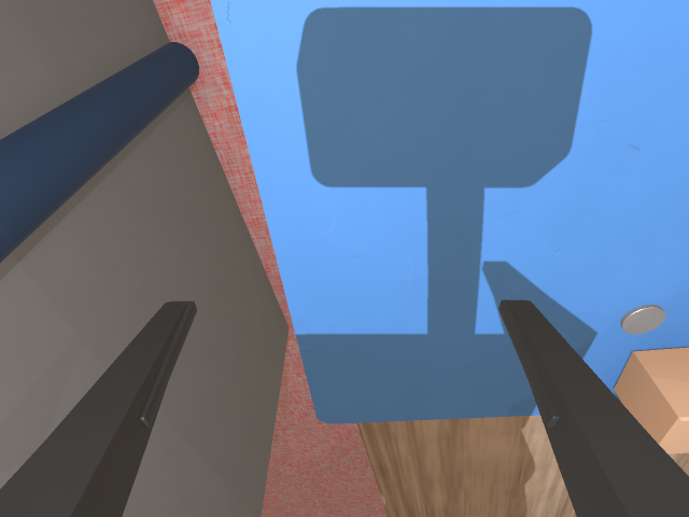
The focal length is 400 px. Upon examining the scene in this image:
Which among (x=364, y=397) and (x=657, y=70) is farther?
(x=364, y=397)

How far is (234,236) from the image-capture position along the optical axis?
1.028 metres

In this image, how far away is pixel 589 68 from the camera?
12.1 centimetres

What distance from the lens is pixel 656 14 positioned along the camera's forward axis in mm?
112

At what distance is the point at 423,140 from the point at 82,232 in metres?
0.537

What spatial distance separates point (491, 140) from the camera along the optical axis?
0.136m

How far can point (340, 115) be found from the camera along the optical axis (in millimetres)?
131

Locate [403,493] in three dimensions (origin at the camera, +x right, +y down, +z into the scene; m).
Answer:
(0.047, 0.190, 0.321)

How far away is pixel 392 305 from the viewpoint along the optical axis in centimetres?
18.6

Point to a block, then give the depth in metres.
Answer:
(659, 394), 0.187 metres

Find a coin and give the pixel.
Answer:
[643,319]

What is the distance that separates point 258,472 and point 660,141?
1.052 metres

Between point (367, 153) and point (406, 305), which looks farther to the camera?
point (406, 305)

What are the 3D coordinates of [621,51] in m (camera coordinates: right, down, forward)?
(0.083, -0.062, 0.118)

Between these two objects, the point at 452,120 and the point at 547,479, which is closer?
the point at 452,120

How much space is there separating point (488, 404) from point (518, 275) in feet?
0.338

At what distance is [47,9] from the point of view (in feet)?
1.704

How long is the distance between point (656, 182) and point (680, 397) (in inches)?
4.21

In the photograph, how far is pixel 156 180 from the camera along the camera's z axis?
0.712 metres
